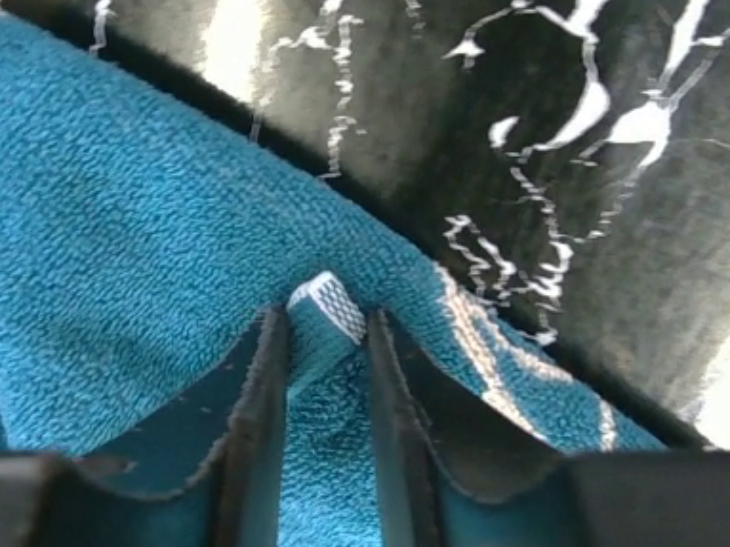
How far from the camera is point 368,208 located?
147 mm

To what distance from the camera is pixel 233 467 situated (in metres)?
0.088

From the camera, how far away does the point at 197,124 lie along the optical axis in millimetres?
137

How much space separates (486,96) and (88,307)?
0.285 feet

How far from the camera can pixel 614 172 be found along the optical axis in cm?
13.6

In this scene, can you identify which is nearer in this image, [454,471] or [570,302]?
[454,471]

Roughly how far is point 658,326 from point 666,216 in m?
0.023

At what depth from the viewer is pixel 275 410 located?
0.443ft

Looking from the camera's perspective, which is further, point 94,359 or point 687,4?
point 94,359

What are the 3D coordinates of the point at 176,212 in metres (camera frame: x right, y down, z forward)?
(-0.036, -0.012, 0.140)

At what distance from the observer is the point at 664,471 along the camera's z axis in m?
0.035

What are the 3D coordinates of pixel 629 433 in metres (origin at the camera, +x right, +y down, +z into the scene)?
(0.052, 0.031, 0.151)

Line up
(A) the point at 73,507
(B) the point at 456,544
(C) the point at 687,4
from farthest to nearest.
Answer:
(C) the point at 687,4 → (B) the point at 456,544 → (A) the point at 73,507

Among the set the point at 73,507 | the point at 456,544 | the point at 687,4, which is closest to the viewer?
the point at 73,507

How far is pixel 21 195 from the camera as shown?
5.47 inches

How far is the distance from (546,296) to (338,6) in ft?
0.224

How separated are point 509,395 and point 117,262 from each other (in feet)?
0.263

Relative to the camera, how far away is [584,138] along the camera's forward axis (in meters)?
0.135

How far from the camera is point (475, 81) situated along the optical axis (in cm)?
13.4

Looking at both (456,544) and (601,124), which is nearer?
(456,544)

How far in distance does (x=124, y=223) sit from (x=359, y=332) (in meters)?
0.050

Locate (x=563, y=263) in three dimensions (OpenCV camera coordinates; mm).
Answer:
(38, -2, 145)

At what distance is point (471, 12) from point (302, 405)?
0.272 ft
